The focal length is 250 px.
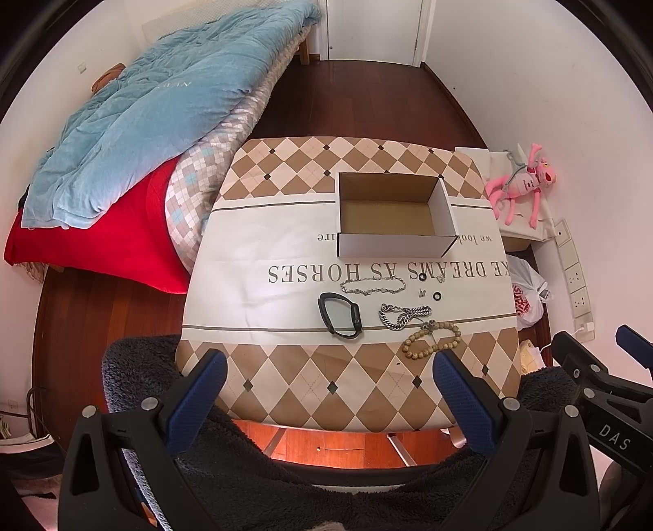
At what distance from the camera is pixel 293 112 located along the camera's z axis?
1.284 m

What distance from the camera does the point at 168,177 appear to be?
42.5 centimetres

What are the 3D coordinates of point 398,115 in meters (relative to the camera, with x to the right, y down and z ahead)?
(0.431, -0.999, 1.269)

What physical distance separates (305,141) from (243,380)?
0.498 m

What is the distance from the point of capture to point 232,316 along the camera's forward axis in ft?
1.202

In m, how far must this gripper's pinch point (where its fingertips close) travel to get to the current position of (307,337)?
0.231

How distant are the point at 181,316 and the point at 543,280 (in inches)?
52.72

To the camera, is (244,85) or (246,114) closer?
(244,85)

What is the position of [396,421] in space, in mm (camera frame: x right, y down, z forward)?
(96, 204, 303)

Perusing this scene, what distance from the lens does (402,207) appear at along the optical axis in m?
0.434

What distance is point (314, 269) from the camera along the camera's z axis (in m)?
0.394

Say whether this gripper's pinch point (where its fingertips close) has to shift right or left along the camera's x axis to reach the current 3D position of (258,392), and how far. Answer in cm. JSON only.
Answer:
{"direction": "left", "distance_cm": 9.9}

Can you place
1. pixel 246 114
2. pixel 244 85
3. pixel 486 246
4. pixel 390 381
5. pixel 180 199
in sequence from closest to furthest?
pixel 390 381 → pixel 486 246 → pixel 180 199 → pixel 244 85 → pixel 246 114

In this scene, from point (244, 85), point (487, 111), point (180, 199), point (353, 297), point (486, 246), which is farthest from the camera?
point (487, 111)

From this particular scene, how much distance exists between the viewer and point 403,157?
1.607 ft

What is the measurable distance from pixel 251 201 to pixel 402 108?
1.433m

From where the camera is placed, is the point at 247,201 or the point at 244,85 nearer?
the point at 247,201

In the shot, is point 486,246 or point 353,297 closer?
point 353,297

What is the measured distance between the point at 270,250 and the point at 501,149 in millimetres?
1263

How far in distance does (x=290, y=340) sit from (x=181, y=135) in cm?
49.4

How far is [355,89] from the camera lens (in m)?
1.407

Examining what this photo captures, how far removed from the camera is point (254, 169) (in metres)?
0.485

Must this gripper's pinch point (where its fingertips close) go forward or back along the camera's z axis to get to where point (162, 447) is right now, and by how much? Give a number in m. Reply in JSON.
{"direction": "back", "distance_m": 0.085}

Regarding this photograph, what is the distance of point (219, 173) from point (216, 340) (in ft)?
1.276

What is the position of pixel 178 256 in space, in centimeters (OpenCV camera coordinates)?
(-34.2, -4.8, 50.1)

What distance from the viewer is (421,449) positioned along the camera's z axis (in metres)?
0.637

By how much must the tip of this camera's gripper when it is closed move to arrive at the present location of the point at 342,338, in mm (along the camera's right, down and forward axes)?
(21, 53, 221)
